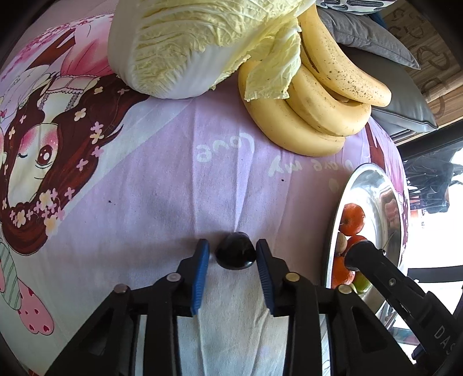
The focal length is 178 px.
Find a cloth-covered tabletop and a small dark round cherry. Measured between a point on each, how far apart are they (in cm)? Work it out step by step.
Cloth-covered tabletop: at (161, 185), depth ≈ 14.4 cm
Small dark round cherry: at (236, 251), depth ≈ 11.5 cm
Gap in the image plane ≈ 7.8 cm
Depth gap = 14.4 − 11.5 = 2.9 cm
Total distance = √(gap in the image plane² + depth gap²) = √(7.8² + 2.9²) = 8.3 cm
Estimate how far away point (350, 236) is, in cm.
16.8
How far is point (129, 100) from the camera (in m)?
0.142
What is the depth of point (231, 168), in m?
0.164
